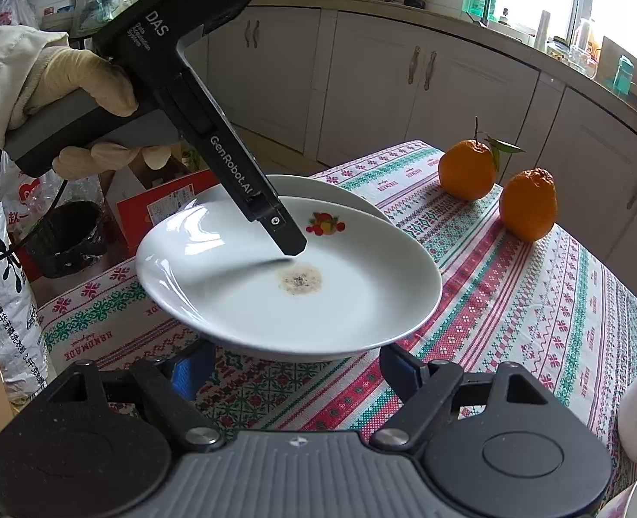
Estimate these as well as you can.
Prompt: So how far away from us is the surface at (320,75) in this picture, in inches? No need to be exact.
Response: approximately 45 inches

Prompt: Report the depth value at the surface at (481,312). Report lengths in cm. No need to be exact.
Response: approximately 26 centimeters

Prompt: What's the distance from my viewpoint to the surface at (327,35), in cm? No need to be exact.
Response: approximately 102 centimeters

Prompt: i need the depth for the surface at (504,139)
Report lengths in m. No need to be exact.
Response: approximately 0.83 meters

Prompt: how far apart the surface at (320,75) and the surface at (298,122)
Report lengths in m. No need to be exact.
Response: approximately 0.26 meters

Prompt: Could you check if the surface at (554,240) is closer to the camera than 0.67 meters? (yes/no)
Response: yes

